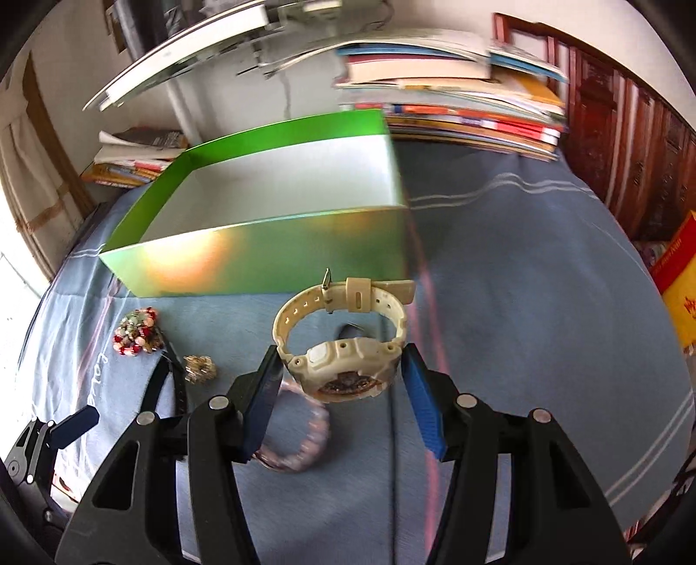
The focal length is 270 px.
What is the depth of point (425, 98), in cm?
25.1
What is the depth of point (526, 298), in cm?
16.6
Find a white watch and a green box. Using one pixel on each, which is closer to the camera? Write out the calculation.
White watch: pixel (356, 367), depth ≈ 10.0 cm
Green box: pixel (255, 211), depth ≈ 27.1 cm
Comparison: 10.0 < 27.1
Closer: white watch
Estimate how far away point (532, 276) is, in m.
0.17
